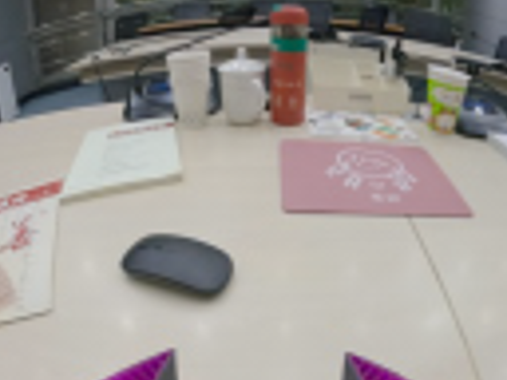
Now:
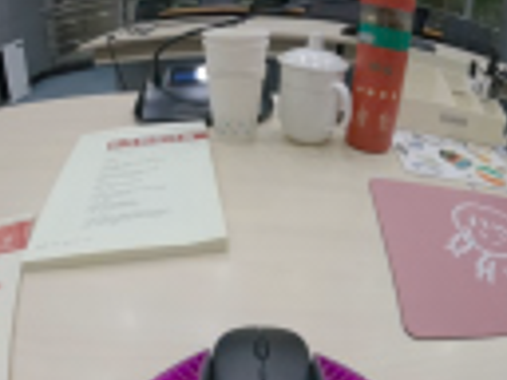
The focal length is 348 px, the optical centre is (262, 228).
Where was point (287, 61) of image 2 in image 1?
[223, 69]
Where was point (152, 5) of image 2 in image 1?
[130, 23]
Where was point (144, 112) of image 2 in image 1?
[131, 114]
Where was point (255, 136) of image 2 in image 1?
[207, 122]
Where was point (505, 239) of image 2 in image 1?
[378, 166]
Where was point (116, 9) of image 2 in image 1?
[96, 29]
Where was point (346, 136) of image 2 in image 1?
[271, 117]
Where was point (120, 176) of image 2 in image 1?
[118, 150]
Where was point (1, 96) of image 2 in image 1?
out of view
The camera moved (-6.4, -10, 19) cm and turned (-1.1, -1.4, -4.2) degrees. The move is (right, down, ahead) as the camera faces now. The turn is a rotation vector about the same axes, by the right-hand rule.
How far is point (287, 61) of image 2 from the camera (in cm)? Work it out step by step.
Match in image 1: (223, 69)
Lens distortion: too large to triangulate
Depth ≈ 37.6 cm
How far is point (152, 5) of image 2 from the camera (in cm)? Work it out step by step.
Match in image 1: (130, 23)
Lens distortion: too large to triangulate
Depth ≈ 376.4 cm
